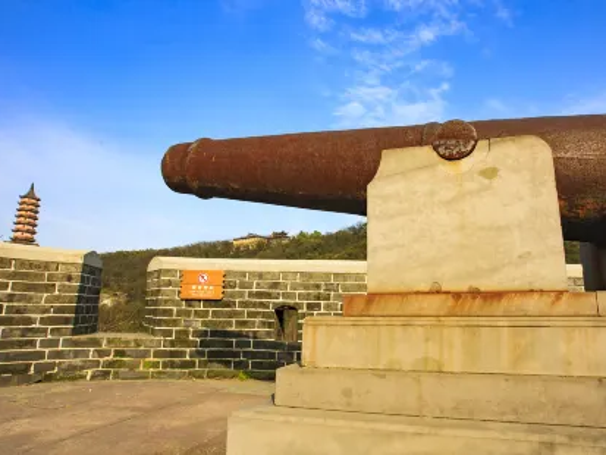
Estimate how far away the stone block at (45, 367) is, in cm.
645.7
